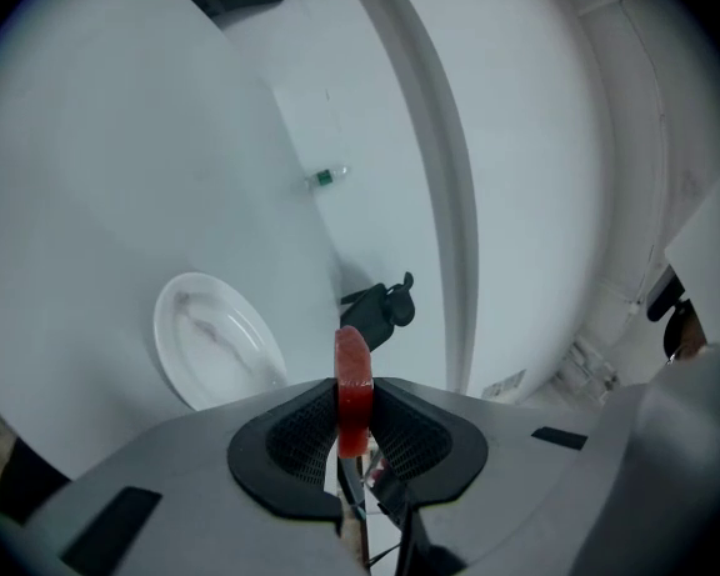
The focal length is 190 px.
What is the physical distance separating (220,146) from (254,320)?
0.879ft

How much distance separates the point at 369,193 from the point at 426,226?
34.7 cm

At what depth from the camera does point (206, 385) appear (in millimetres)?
106

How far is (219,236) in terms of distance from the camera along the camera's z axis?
179 mm

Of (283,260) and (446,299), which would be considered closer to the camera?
(283,260)

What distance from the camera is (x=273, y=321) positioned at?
0.24 m

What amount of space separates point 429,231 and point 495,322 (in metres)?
0.78

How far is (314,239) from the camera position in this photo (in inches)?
24.70

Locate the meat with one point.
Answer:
(353,366)

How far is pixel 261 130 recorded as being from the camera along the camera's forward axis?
1.235ft

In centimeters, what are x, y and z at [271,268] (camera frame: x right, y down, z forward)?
(-14.4, -3.3, 28.8)

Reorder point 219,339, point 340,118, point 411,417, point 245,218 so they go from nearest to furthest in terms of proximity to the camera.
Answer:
1. point 411,417
2. point 219,339
3. point 245,218
4. point 340,118

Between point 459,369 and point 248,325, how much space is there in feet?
6.08

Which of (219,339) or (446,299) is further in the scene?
(446,299)

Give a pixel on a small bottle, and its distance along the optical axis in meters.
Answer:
(326, 178), 0.749 meters

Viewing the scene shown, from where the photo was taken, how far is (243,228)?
0.23 m

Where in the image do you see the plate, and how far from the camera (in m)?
(210,334), 0.128 m

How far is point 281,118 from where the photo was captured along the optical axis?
2.037ft

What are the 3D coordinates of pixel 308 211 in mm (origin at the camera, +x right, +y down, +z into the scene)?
(-188, -280, 645)

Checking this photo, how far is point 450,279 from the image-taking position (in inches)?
43.58
